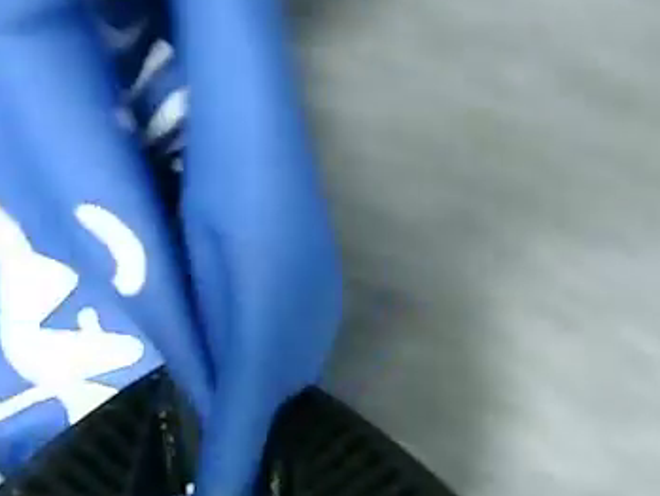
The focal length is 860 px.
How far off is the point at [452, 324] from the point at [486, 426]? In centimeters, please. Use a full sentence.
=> The straight-line distance between the point at [486, 426] and the point at [452, 324] is 2.7 cm.
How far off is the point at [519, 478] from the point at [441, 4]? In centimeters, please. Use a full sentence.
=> The straight-line distance between the point at [441, 4] and the point at [519, 478] is 10.0 cm.
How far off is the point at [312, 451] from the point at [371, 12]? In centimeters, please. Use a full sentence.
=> The straight-line distance between the point at [371, 12] and the point at [312, 451] is 6.7 cm.
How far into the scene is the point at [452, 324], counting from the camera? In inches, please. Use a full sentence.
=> The estimated depth of the point at [452, 324] from the camera is 6.3 in.
